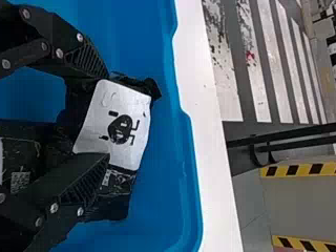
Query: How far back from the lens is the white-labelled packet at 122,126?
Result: The camera sees the white-labelled packet at 122,126 at a depth of 6.8 inches.
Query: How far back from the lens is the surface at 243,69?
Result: The camera sees the surface at 243,69 at a depth of 90.7 inches.
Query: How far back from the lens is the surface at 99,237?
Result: The camera sees the surface at 99,237 at a depth of 7.9 inches.
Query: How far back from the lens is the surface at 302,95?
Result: The camera sees the surface at 302,95 at a depth of 149.9 inches.
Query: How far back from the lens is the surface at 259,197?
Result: The camera sees the surface at 259,197 at a depth of 79.3 inches.
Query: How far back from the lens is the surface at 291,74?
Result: The camera sees the surface at 291,74 at a depth of 139.6 inches.
